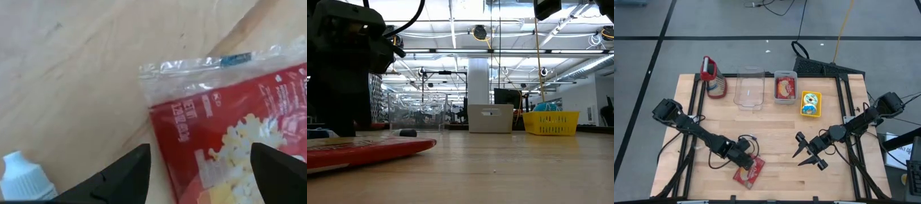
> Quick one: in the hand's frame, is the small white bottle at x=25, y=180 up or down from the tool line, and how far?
Down by 0.2 cm.
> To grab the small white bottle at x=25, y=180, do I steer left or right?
Left.
